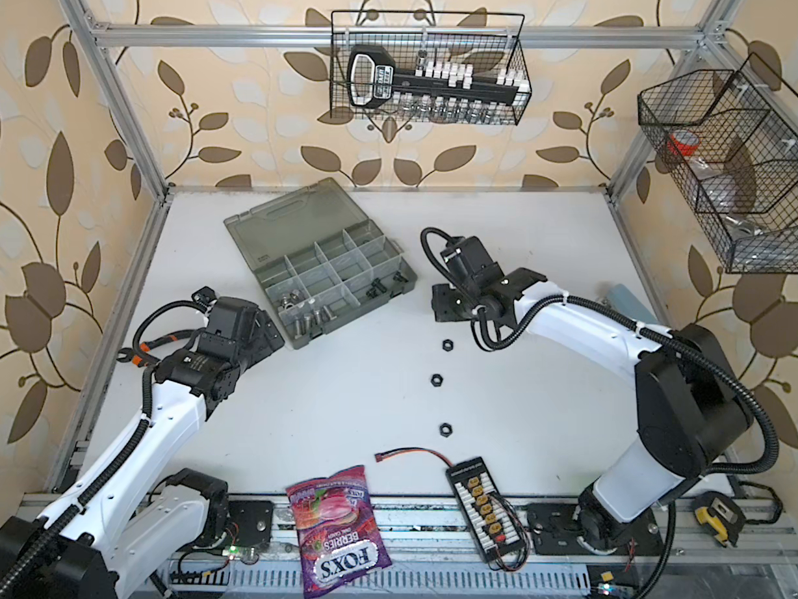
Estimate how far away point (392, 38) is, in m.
0.921
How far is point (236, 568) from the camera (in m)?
0.725
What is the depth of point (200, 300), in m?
0.734
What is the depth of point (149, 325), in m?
0.754
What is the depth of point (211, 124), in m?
1.116
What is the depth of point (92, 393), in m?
0.949
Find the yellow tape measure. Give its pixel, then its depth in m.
(708, 509), 0.746 m
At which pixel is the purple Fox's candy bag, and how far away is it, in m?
(343, 541), 0.718 m
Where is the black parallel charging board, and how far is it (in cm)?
(477, 499), 76.5 cm
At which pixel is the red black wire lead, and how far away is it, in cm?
(379, 456), 82.2 cm
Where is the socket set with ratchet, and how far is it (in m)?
(429, 89), 0.852 m
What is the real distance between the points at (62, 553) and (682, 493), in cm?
64.4
